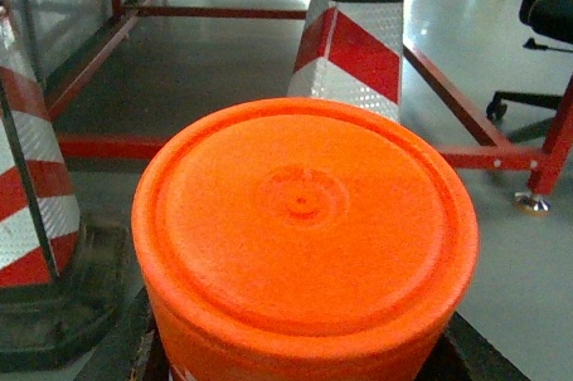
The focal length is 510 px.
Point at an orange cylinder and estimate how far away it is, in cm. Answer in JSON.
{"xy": [304, 233], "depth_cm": 6.5}
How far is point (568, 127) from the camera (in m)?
1.079
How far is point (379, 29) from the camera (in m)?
0.696
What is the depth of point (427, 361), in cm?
7.8
